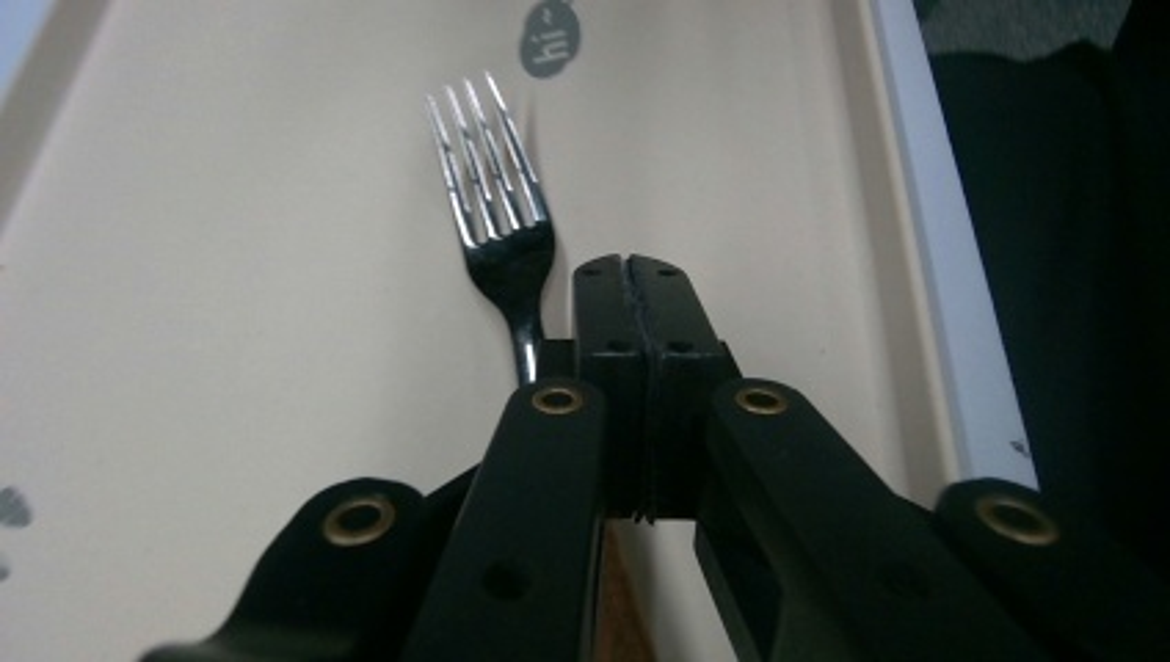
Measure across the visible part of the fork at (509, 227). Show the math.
Actual size ≈ 2.4 cm
Endpoints: (462, 240), (550, 217)
Size in the image = √((550 − 462)² + (240 − 217)²) = 91 px
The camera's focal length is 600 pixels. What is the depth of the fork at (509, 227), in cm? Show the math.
Depth = focal length × actual size / size in the image = 600 × 2.4 / 91 = 15.8 cm
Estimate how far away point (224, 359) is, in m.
0.156
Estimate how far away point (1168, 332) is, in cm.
12.1
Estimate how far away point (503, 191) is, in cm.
16.0
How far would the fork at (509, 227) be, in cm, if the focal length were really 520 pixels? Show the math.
Depth = focal length × actual size / size in the image = 520 × 2.4 / 91 = 13.7 cm
